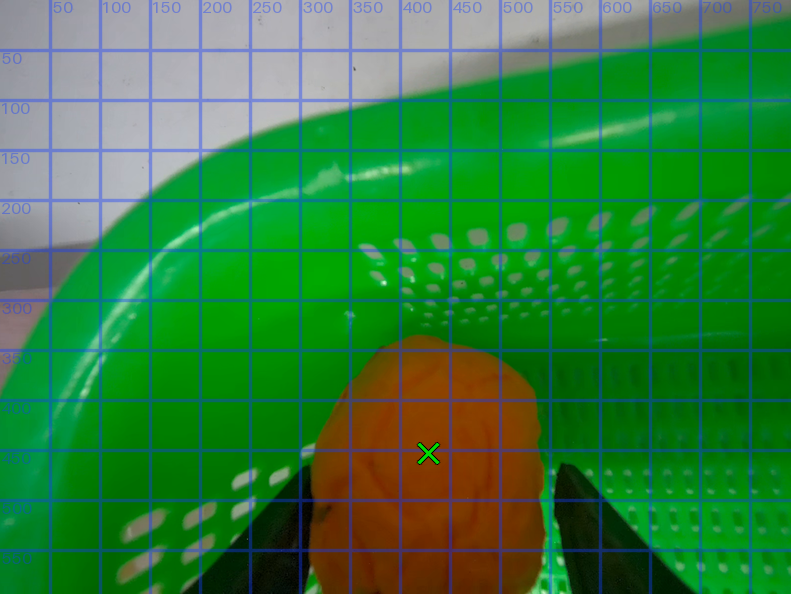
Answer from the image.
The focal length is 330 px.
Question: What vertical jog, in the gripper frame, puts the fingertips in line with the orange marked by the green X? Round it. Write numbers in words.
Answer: up: two centimetres

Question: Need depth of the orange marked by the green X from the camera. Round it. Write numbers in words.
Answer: eight centimetres

